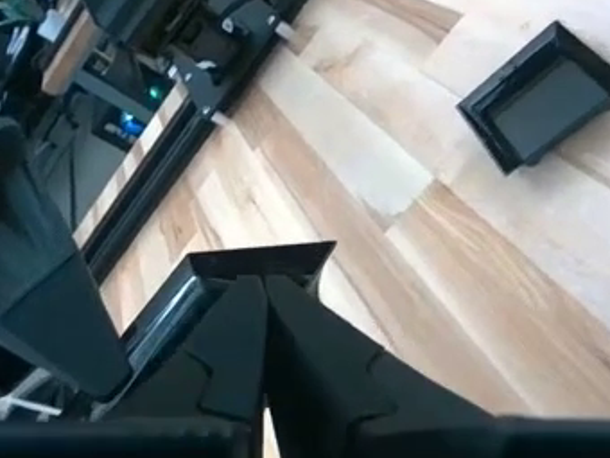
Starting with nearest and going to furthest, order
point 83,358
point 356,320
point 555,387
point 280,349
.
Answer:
point 280,349 < point 83,358 < point 555,387 < point 356,320

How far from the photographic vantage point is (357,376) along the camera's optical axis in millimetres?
70

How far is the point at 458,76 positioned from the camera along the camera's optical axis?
1.203 feet

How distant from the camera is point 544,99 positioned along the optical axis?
306mm

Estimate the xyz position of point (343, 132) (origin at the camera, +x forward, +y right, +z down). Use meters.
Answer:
(0.430, 0.026, -0.071)

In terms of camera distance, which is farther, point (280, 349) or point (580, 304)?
point (580, 304)

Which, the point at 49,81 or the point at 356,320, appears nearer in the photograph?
the point at 356,320

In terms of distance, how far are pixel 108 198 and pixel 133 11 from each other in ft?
0.989

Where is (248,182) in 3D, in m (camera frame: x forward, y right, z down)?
(0.502, -0.050, -0.041)

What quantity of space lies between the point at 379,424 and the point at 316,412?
0.052 ft

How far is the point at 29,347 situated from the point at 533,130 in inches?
9.99

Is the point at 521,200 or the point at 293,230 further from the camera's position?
the point at 293,230

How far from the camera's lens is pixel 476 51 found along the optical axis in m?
0.364

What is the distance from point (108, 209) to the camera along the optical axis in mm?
719

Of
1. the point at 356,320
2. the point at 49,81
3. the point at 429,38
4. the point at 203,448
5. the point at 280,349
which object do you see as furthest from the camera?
the point at 49,81

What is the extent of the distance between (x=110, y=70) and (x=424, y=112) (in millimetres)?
1927

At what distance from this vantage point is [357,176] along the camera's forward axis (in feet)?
1.305

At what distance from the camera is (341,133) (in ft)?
1.412

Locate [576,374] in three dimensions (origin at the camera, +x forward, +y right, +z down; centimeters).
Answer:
(24.8, 10.4, 5.6)

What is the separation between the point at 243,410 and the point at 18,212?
127mm

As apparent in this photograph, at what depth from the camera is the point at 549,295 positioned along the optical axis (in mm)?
268

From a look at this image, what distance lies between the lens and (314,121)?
464 millimetres

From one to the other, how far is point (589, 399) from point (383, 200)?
163 millimetres
